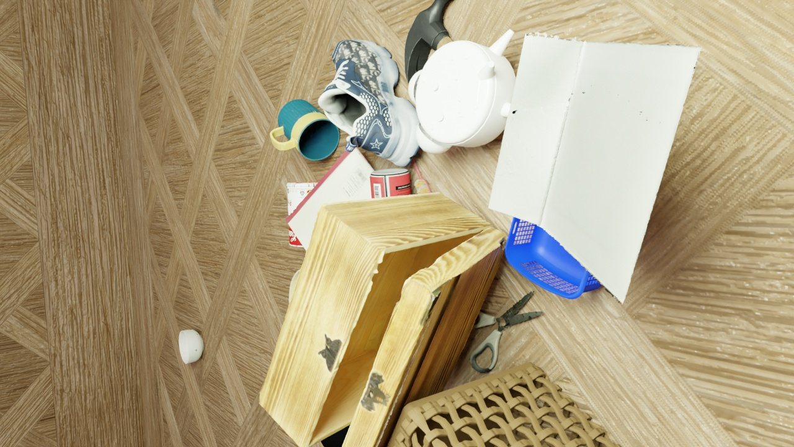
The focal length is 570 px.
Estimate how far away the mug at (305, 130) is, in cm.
106.3
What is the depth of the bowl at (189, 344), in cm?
179.5
